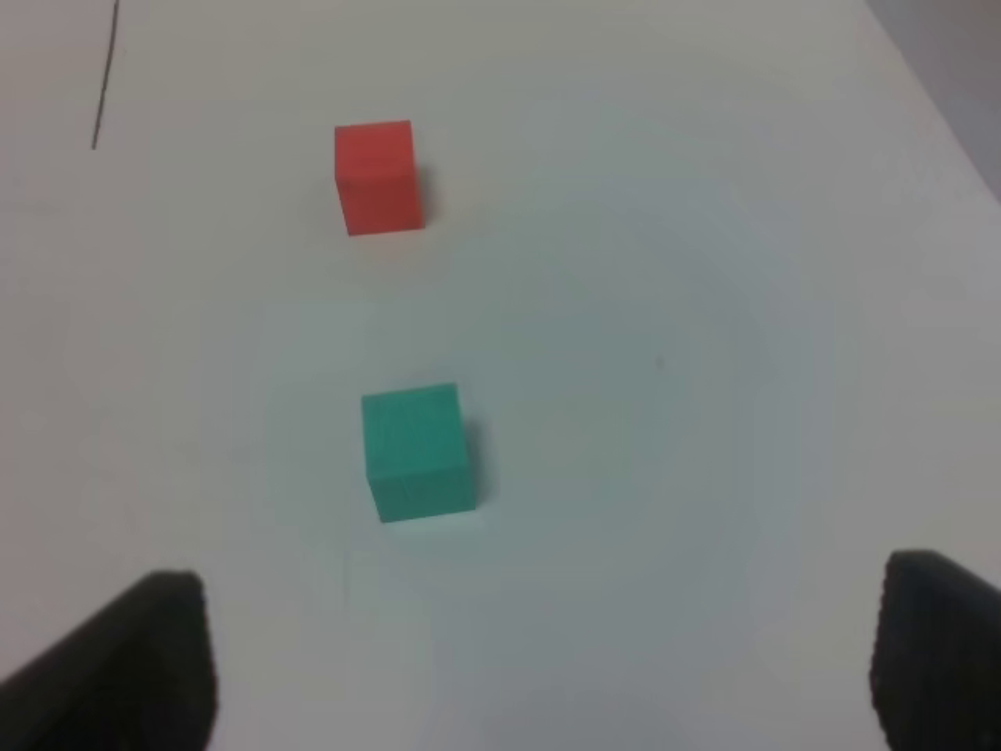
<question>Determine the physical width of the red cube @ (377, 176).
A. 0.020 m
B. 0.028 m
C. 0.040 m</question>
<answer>C</answer>
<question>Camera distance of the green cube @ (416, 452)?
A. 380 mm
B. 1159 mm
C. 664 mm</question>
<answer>A</answer>
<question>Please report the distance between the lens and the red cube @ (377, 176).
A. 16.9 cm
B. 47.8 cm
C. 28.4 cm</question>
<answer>B</answer>
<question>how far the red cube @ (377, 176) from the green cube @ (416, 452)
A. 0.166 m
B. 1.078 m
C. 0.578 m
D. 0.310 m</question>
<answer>A</answer>
